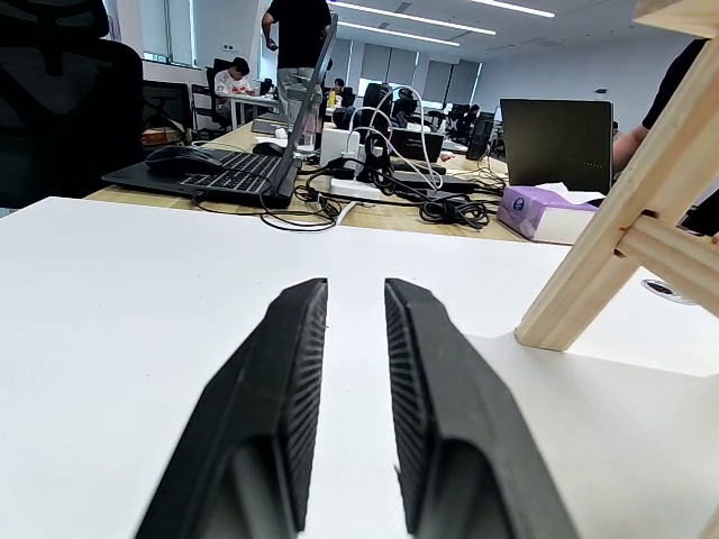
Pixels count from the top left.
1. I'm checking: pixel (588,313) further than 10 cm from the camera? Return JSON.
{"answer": true}
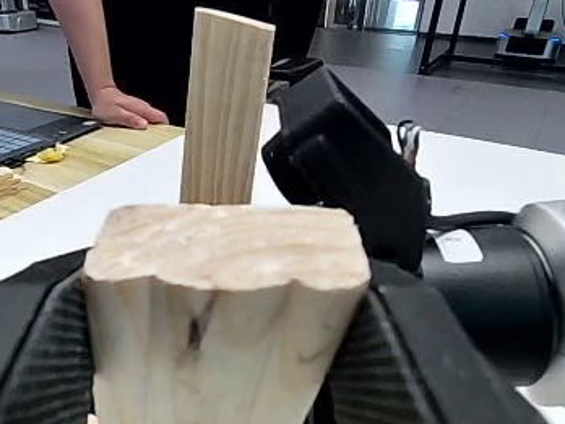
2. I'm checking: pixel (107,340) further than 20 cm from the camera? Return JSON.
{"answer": false}
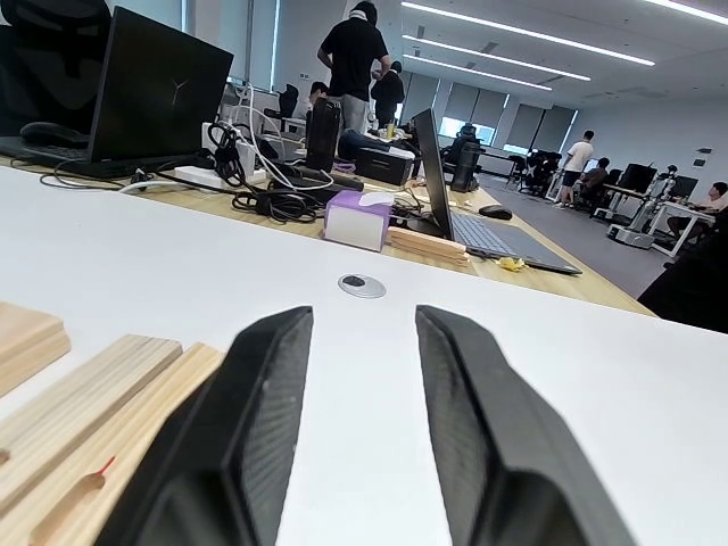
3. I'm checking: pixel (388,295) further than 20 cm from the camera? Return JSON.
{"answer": true}
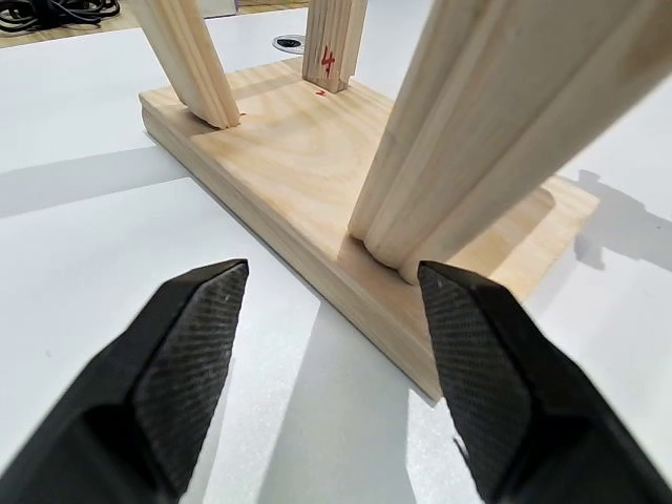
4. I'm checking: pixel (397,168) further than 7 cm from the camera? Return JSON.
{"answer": true}
